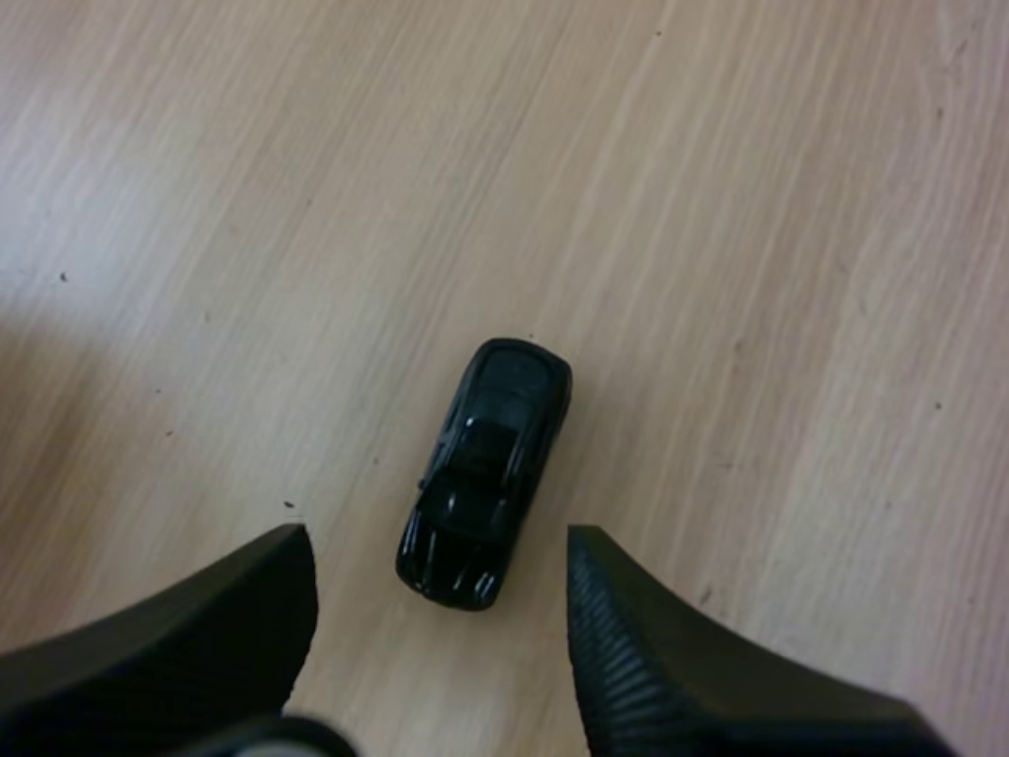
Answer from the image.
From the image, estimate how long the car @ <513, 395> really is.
Best guess, 0.066 m.
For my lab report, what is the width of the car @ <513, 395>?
Something like 0.027 m.
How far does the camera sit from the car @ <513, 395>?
Approximately 0.148 m.
